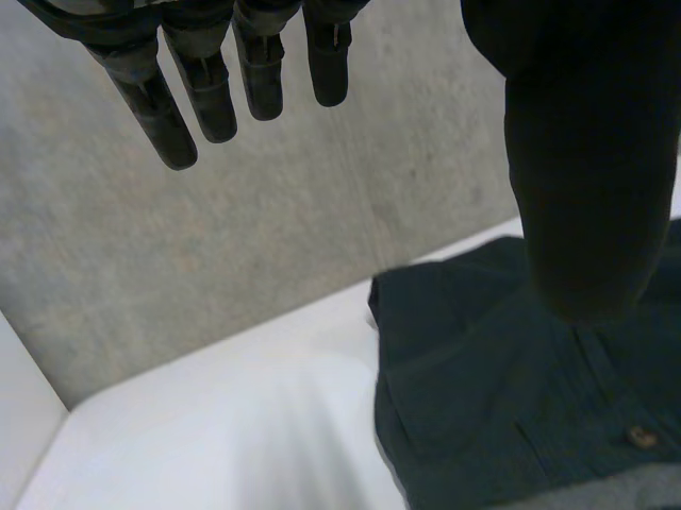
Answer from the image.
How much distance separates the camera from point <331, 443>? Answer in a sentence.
Point <331, 443> appears at a camera distance of 0.418 m.
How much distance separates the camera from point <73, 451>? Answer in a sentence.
Point <73, 451> appears at a camera distance of 0.538 m.
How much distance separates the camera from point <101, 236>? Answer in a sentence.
Point <101, 236> appears at a camera distance of 0.617 m.
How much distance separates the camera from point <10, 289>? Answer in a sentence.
Point <10, 289> appears at a camera distance of 0.602 m.
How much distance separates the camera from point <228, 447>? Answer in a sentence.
Point <228, 447> appears at a camera distance of 0.451 m.
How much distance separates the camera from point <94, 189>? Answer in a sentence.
Point <94, 189> appears at a camera distance of 0.599 m.
